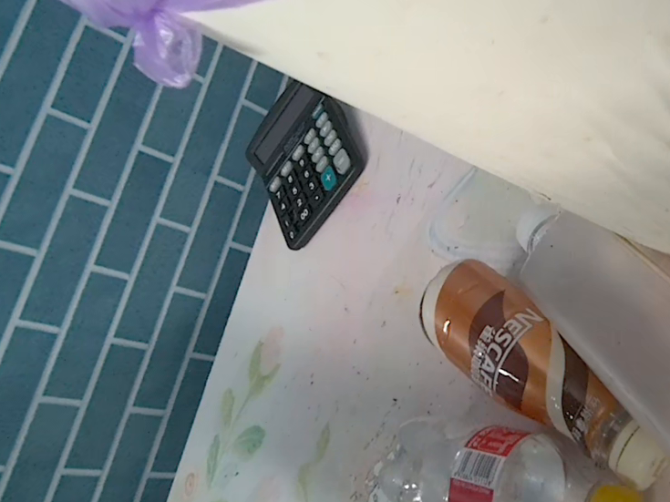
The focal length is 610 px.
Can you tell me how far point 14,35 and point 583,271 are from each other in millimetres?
608

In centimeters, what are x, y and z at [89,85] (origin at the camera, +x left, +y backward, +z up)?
(22.9, -73.3, 15.9)

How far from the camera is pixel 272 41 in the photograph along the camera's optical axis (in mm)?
158

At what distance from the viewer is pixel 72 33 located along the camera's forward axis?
0.721m

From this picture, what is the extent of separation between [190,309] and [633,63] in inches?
27.81

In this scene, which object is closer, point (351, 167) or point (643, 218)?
point (643, 218)

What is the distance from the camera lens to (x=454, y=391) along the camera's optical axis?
438 mm

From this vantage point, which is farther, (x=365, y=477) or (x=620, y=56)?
(x=365, y=477)

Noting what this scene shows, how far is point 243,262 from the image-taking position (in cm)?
82.8

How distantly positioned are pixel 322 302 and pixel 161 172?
0.266m

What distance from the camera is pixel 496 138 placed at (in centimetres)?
18.4

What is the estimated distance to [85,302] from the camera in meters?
0.750

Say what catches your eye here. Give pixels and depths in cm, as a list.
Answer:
- black calculator (306, 163): 67.4 cm

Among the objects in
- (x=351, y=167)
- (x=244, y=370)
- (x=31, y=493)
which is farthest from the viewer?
(x=31, y=493)

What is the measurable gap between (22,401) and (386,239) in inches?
15.72

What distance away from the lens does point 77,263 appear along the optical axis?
0.743m

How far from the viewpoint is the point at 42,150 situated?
28.37 inches

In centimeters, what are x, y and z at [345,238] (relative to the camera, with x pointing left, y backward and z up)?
(-1.7, -61.1, 1.0)
